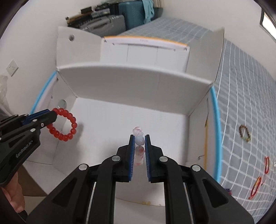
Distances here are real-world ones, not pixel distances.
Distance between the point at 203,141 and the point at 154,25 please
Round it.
Around 0.89 m.
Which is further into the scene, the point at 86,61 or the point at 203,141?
It's the point at 86,61.
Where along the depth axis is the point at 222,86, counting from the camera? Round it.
0.32 m, roughly.
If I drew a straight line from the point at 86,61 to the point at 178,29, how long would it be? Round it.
Best guess: 0.75 m.
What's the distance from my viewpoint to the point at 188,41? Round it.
0.52 m, roughly.
